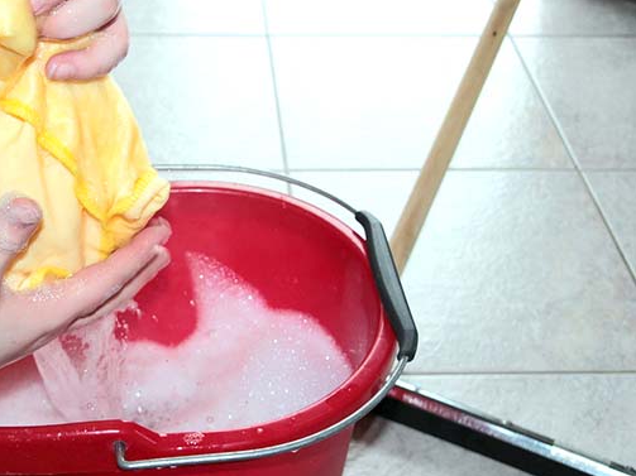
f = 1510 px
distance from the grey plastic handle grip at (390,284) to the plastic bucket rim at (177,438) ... 7 in
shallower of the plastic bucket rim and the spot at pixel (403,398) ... The plastic bucket rim
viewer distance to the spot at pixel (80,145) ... 36 in
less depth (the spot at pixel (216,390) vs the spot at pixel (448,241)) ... The spot at pixel (216,390)
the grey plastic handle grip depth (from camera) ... 38 in
